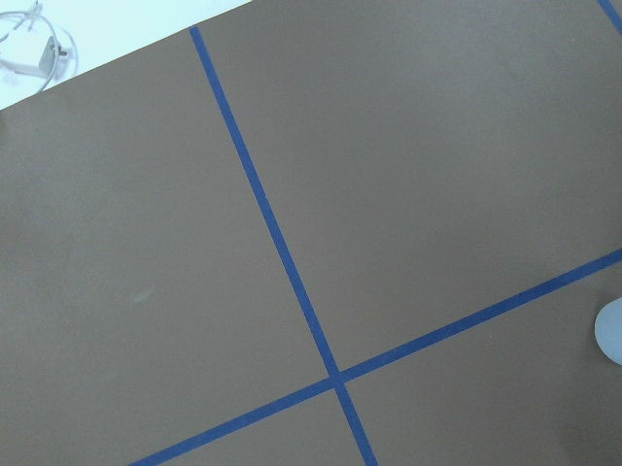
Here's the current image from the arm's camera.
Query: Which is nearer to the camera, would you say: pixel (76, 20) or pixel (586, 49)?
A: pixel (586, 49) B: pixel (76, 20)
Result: A
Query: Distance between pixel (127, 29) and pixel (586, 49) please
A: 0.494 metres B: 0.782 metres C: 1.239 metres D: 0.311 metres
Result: A
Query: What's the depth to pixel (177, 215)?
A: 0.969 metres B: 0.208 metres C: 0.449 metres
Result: C
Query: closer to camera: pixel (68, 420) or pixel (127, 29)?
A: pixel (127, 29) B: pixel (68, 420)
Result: B
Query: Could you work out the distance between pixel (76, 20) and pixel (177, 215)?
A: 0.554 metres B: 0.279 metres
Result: B
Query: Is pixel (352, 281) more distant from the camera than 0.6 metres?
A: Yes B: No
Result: B
